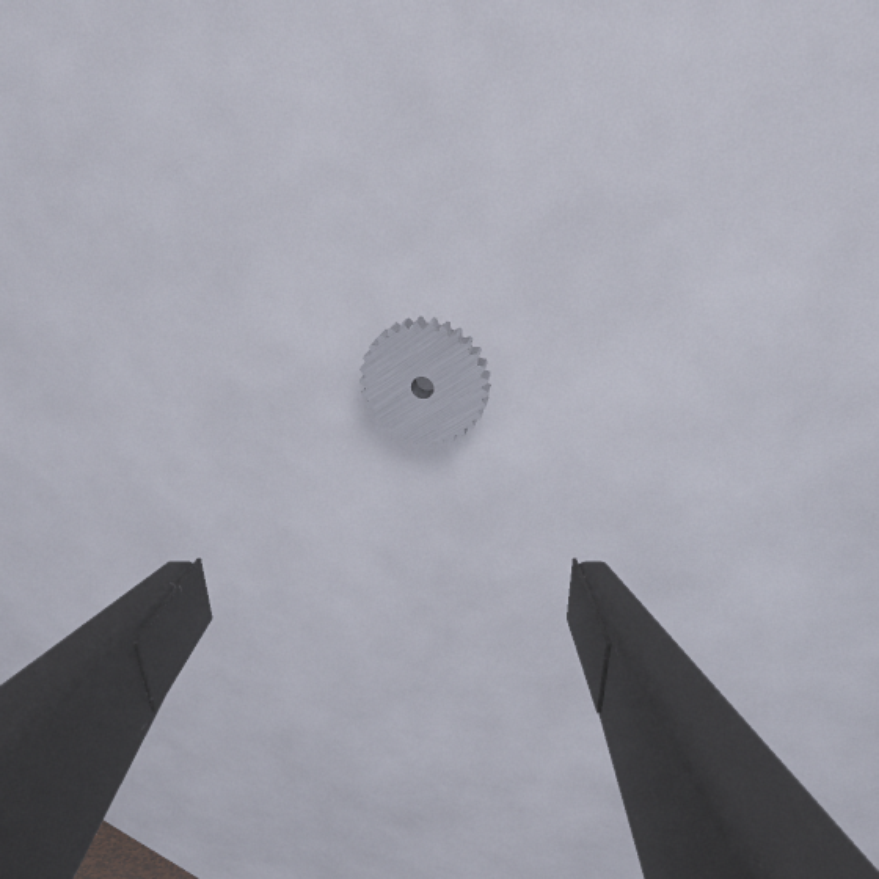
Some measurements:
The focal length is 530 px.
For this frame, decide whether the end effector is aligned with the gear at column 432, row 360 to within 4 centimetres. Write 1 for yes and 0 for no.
1
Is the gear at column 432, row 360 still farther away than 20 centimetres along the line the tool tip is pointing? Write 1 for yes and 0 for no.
0
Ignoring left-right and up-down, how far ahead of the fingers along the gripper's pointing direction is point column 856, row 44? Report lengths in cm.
8.6 centimetres.
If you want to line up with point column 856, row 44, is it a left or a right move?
Right.
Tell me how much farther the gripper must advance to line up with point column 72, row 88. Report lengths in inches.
5.2 inches.
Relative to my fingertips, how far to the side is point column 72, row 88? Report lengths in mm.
Left: 116 millimetres.
